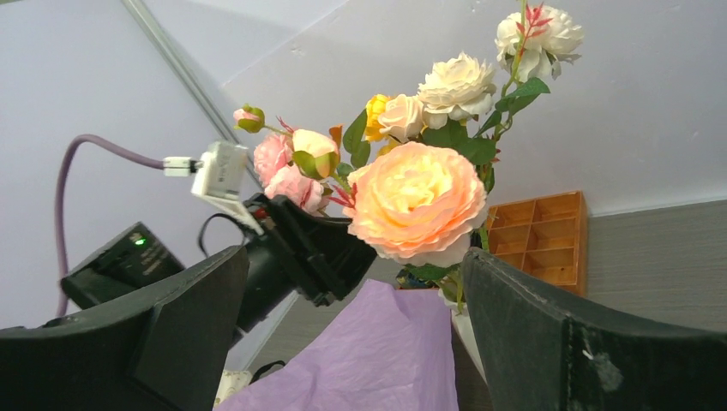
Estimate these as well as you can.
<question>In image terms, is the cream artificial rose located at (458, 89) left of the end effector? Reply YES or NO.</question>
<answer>NO</answer>
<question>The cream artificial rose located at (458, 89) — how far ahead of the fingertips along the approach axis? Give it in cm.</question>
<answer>Approx. 19.2 centimeters.</answer>
